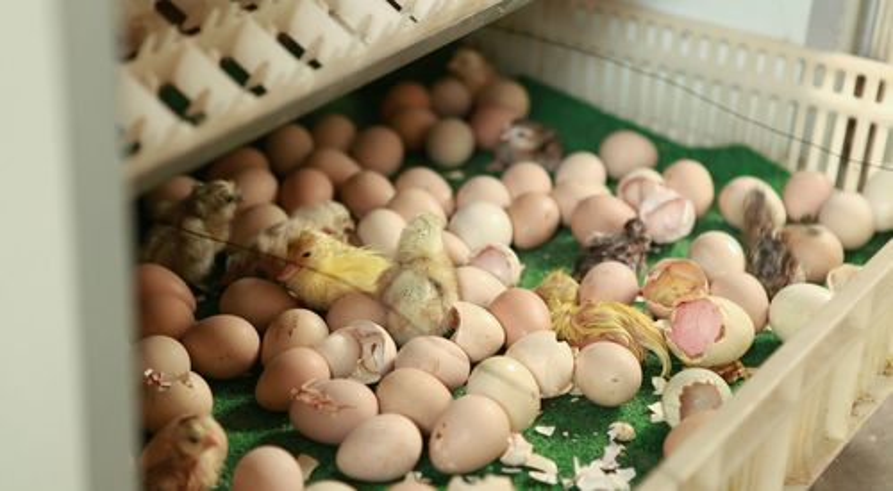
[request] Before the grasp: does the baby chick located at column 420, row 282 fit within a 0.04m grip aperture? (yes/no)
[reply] No
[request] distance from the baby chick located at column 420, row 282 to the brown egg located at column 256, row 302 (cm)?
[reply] 11.6cm
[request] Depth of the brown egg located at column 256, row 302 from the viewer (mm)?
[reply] 1435mm
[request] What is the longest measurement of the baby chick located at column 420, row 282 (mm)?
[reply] 84mm
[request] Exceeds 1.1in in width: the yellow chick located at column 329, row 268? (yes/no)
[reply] Yes
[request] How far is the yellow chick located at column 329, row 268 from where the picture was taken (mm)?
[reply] 1444mm
